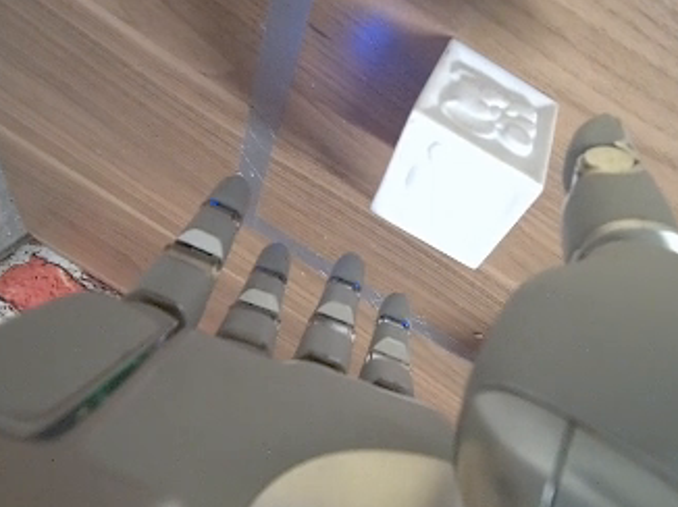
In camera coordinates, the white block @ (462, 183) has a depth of 17 cm.
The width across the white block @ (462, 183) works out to 5 cm.
